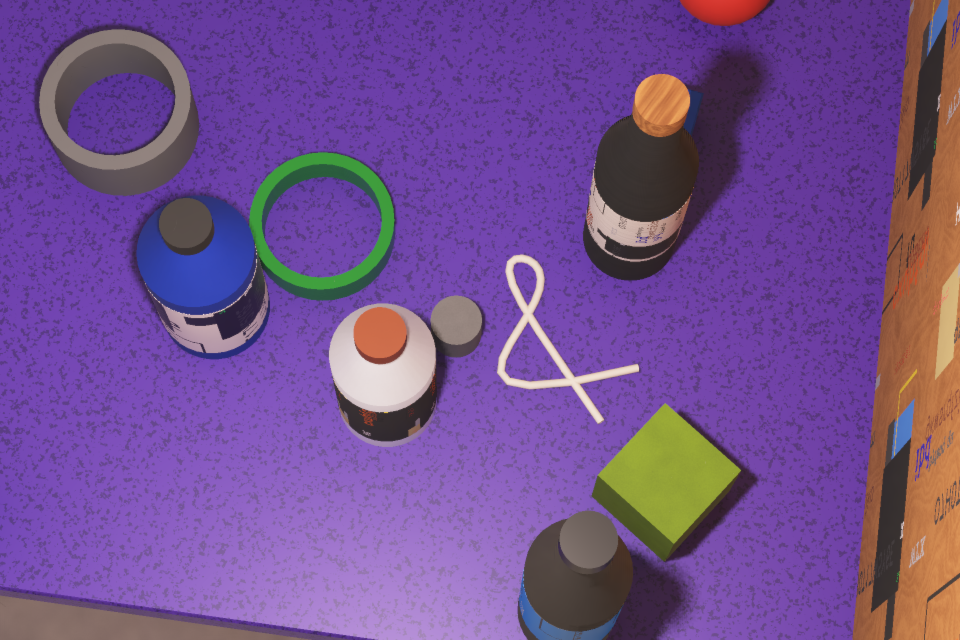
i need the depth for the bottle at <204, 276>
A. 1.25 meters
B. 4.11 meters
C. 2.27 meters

A

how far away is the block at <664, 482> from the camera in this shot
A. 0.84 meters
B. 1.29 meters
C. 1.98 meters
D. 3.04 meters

B

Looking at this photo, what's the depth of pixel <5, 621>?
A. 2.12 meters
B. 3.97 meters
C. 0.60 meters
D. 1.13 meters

A

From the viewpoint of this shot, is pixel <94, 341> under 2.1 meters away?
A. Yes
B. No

A

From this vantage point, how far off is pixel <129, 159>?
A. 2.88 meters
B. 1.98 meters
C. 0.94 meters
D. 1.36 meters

D

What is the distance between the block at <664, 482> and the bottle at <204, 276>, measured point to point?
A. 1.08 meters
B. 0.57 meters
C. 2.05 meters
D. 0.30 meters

D

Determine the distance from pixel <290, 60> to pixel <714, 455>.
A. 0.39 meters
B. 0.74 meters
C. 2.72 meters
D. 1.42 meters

A

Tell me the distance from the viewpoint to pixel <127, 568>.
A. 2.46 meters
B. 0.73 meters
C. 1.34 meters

C

